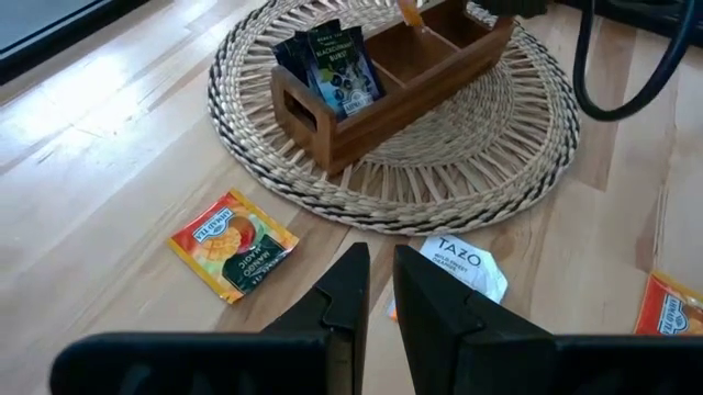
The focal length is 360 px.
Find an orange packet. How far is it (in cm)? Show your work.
Location: (234, 241)
Edges: (198, 276), (263, 212)
Apparent size = √((263 − 198)² + (276 − 212)²) = 91 px
Physical size ≈ 6.5 cm
Depth = focal length × physical size ÷ apparent size = 360 × 6.5 ÷ 91 = 25.7 cm
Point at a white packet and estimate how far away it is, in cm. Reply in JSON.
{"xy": [464, 263], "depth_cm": 26.5}
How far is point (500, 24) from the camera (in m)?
0.351
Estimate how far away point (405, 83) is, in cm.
30.3
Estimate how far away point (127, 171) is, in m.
0.298
